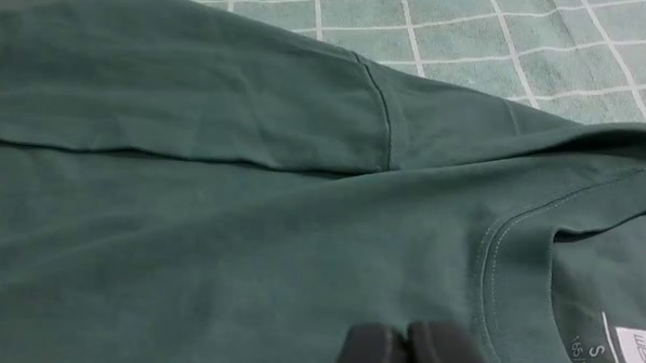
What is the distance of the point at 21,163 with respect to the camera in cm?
42.3

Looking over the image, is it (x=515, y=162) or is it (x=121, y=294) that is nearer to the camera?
(x=121, y=294)

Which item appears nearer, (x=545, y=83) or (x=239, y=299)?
(x=239, y=299)

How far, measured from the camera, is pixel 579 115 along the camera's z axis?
0.435 metres

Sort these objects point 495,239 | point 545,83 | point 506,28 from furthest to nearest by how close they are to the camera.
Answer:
point 506,28 → point 545,83 → point 495,239

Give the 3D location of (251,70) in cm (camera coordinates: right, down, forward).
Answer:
(-3.4, -5.3, 47.2)

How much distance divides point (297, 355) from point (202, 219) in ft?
0.268

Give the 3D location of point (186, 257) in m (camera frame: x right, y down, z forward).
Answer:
(-0.050, 0.028, 0.368)

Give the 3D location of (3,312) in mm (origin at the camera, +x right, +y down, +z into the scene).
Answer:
(-110, 45, 350)

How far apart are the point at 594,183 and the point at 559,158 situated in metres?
0.021

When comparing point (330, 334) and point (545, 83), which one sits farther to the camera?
point (545, 83)

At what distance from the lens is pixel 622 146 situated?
15.84 inches

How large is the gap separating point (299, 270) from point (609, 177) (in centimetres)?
13.2

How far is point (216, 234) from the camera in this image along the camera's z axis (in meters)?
0.378

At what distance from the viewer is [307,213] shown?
1.269 ft

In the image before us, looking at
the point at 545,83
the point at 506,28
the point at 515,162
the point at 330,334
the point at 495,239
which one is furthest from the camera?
the point at 506,28

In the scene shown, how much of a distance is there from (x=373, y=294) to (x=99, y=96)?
0.607ft

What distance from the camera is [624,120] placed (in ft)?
1.408

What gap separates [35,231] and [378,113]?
0.154 metres

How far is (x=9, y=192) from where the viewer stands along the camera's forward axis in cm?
40.6

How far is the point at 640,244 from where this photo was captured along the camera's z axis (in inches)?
14.15

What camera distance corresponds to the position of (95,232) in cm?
38.2

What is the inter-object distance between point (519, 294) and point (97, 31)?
0.864 ft
